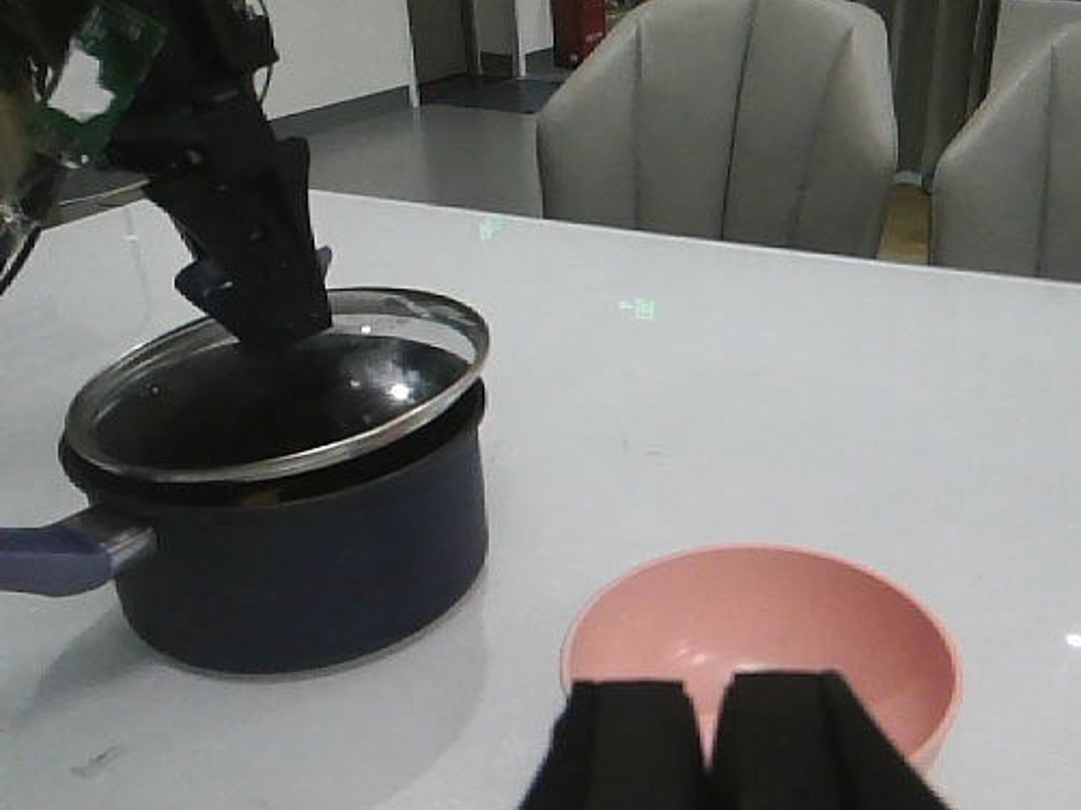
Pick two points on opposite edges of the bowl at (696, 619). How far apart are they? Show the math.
Physical size ≈ 13.3 cm
Edges: (569, 632), (959, 667)
Size in pixels = √((959 − 569)² + (667 − 632)²) = 392 px
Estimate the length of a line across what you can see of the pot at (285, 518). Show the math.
Physical size ≈ 14.0 cm
Edges: (241, 673), (245, 347)
Size in pixels = √((245 − 241)² + (673 − 347)²) = 326 px
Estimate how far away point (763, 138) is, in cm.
138.3
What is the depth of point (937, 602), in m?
0.485
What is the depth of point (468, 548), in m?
0.473
